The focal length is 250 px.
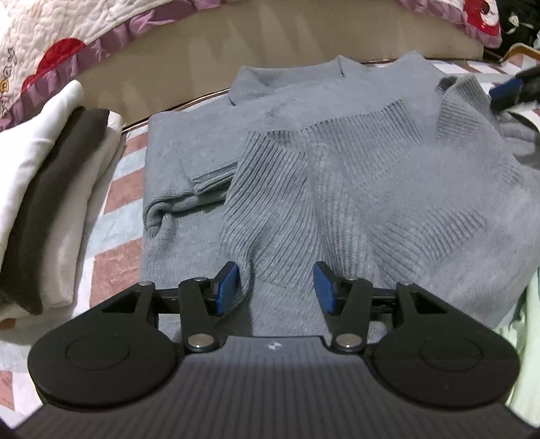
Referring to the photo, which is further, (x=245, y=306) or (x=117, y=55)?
(x=117, y=55)

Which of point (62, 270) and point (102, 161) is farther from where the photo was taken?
point (102, 161)

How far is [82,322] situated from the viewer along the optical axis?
0.06 meters

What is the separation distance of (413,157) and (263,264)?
18.0 cm

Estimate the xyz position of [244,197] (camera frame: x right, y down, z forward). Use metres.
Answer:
(-0.022, -0.016, 0.192)

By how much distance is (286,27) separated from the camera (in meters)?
0.40

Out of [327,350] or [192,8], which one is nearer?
[327,350]

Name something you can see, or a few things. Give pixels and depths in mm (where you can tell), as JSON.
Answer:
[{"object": "striped bedspread", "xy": [118, 188], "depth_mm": 296}, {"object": "grey sweater", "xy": [337, 176]}]

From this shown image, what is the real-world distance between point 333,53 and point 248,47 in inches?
7.28

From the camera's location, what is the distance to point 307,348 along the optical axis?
2.45 inches

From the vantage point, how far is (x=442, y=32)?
41.5 centimetres

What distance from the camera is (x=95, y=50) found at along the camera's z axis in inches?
12.33

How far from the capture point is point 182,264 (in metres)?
0.20

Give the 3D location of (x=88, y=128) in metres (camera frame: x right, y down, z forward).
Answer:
(-0.257, -0.125, 0.269)

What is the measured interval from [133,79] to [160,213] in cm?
36.4

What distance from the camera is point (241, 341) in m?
0.07

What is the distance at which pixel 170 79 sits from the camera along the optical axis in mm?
424

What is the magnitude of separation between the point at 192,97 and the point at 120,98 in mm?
157
